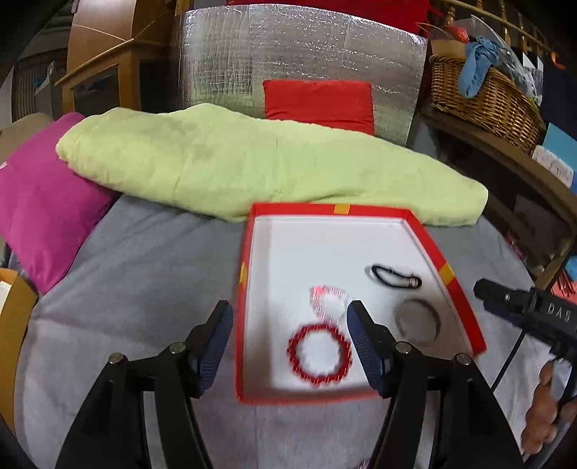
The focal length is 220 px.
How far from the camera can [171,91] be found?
627 millimetres

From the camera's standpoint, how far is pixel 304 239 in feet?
1.000

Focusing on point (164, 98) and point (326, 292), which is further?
point (164, 98)

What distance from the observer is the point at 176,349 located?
72 mm

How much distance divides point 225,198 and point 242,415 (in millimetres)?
268

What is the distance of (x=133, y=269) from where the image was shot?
242mm

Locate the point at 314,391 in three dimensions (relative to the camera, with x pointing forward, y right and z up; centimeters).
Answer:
(16.0, 2.2, -12.2)

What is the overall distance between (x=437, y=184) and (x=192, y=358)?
1.542 ft

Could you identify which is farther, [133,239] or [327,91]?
[327,91]

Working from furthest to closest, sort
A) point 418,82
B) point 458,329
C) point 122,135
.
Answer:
1. point 418,82
2. point 122,135
3. point 458,329

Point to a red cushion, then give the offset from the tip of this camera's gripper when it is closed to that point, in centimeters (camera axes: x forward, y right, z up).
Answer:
[318,103], offset (53.1, 11.0, 54.9)

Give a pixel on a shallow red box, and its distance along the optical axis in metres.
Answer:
(427,241), 0.290 metres

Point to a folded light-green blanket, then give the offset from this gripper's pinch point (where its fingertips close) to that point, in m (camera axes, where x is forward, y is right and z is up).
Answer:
(252,162), offset (0.181, -0.052, 0.162)

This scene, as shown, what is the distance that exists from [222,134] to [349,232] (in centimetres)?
29.6

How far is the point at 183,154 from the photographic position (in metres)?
0.278

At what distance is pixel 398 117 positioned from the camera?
2.359 ft

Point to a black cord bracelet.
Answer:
[394, 277]

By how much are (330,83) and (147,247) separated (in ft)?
2.600

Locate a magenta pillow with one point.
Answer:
(43, 202)

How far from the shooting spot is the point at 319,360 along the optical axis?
0.181 metres

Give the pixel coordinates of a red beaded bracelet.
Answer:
(319, 355)

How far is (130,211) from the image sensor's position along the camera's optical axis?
0.314 metres

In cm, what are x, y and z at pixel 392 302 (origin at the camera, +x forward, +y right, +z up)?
(23.1, 12.1, -6.3)
